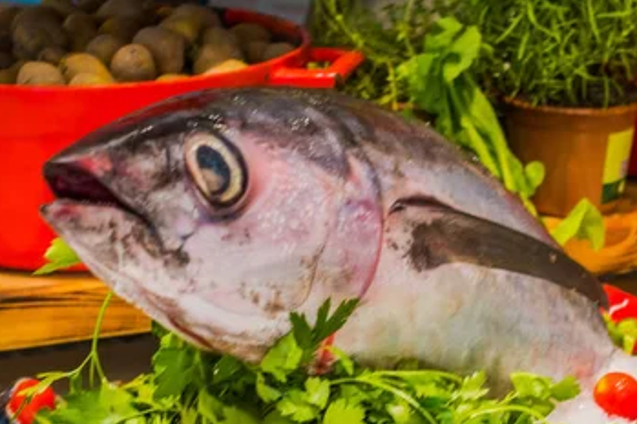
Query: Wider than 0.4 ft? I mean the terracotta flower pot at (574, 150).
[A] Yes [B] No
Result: [B] No
